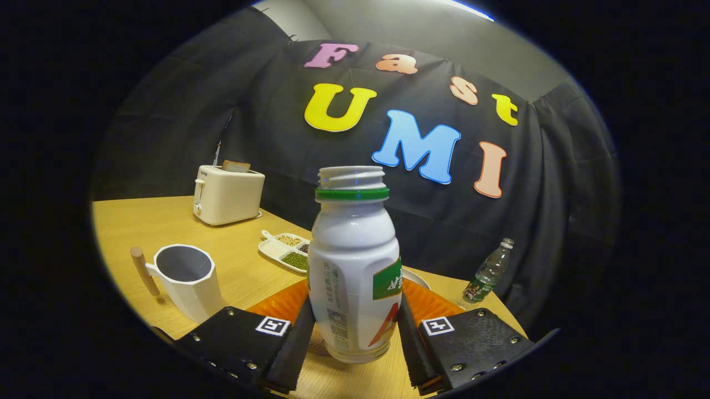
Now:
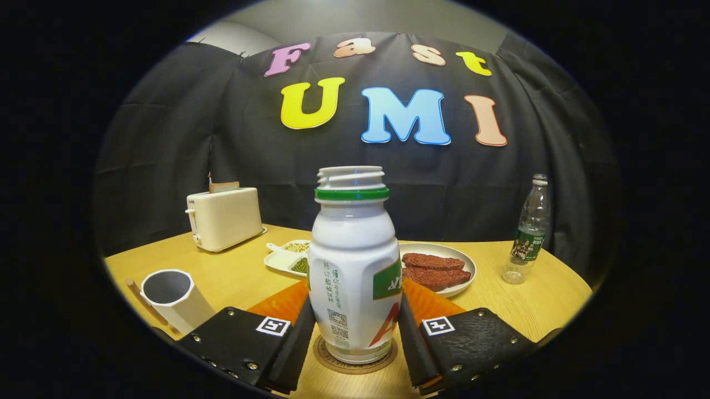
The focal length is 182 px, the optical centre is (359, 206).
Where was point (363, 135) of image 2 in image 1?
[374, 154]
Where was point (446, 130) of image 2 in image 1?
[450, 170]
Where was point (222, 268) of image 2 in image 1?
[215, 243]
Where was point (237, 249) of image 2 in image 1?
[232, 227]
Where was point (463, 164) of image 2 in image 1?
[453, 206]
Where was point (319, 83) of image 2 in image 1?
[352, 90]
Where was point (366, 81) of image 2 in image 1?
[396, 102]
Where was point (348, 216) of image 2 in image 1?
moved
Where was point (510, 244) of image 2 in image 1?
[466, 284]
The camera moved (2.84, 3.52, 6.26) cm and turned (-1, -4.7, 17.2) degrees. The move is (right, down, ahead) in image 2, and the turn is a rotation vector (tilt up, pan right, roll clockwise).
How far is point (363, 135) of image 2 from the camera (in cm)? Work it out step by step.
Same point in image 1: (374, 154)
Lens distortion: too large to triangulate
Estimated depth: about 64.6 cm
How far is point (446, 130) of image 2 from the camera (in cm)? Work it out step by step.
Same point in image 1: (450, 170)
Lens distortion: too large to triangulate
Estimated depth: about 57.9 cm
